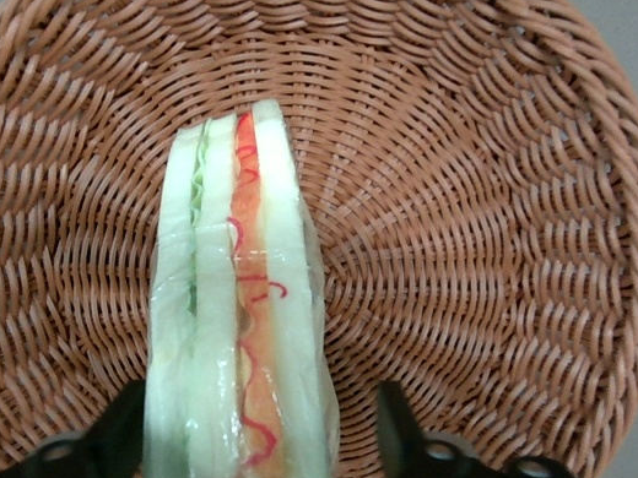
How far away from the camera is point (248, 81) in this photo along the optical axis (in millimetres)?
212

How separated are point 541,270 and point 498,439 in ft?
0.260

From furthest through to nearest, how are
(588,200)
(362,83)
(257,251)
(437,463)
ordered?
(362,83) > (588,200) > (257,251) > (437,463)

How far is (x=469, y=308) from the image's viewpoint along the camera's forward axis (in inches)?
8.83

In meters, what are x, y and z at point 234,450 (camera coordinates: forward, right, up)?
(0.118, -0.021, -0.053)

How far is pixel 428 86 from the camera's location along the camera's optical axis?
21.4 centimetres

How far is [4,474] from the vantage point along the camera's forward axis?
4.02 inches

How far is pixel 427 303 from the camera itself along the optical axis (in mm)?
225

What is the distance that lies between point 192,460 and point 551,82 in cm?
17.8

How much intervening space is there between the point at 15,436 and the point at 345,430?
0.490ft

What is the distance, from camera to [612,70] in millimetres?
171

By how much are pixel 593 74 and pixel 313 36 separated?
11.1 cm

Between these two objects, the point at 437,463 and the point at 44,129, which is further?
the point at 44,129

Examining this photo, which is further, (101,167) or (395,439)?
(101,167)

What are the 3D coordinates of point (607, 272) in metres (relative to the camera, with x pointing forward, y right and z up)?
(0.193, 0.115, -0.013)

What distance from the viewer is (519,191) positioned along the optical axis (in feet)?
0.719

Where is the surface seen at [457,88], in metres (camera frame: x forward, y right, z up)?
(0.211, 0.060, 0.066)

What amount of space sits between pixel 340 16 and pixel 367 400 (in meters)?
0.177

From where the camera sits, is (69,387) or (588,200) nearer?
(588,200)

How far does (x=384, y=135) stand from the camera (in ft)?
0.707

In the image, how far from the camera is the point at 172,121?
0.699 ft

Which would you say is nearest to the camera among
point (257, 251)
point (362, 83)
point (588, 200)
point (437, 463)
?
point (437, 463)

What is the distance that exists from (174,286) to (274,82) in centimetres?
10.9
